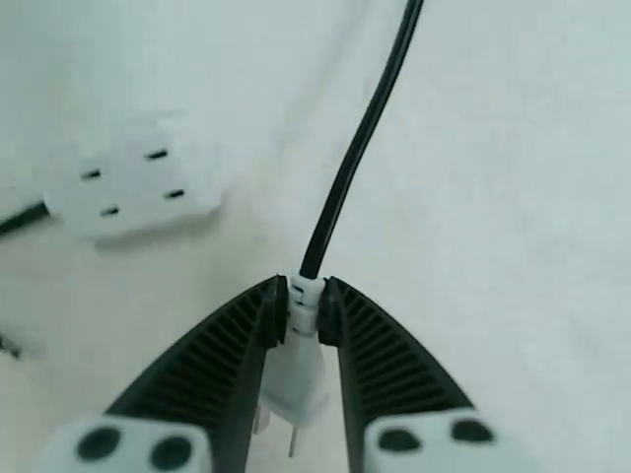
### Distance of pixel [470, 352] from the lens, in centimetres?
16 cm.

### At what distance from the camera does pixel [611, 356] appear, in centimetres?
16 cm.

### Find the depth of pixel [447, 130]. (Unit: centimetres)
13 cm.

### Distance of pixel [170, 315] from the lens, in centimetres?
17 cm.

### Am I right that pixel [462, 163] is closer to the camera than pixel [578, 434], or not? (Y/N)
Y.

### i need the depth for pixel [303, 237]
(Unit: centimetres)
15 cm.

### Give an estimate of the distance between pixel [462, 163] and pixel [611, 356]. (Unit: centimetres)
9 cm.

